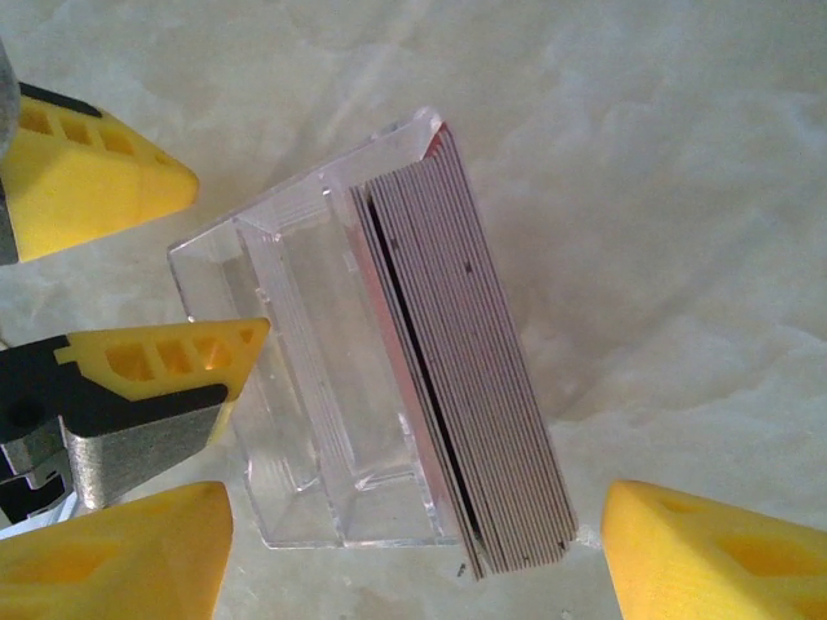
To fit around the stacked credit cards at (472,375), the fingers should spread 22 mm.
The estimated length of the stacked credit cards at (472,375) is 83 mm.
